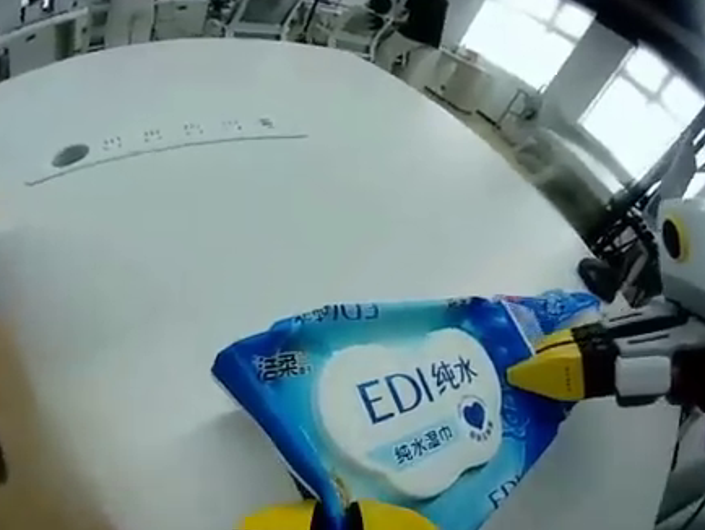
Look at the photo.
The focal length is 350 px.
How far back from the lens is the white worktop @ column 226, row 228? 23.0 centimetres
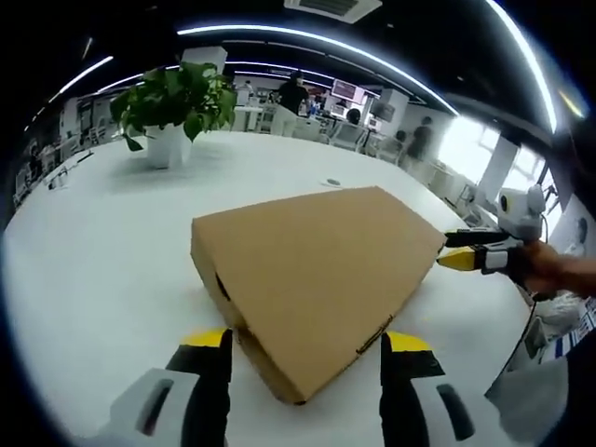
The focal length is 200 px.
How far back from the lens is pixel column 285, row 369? 8.1 centimetres
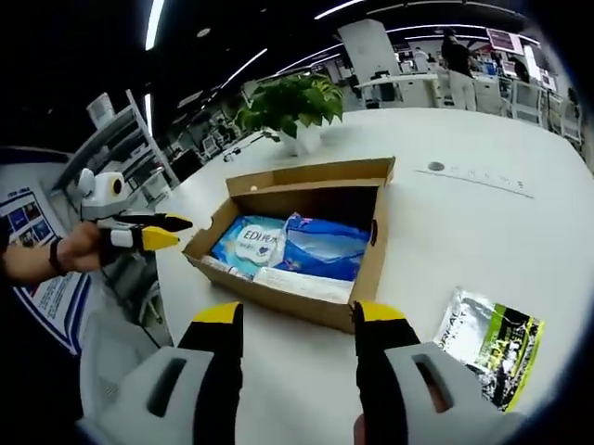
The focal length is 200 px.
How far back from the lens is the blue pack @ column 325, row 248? 21.2 centimetres
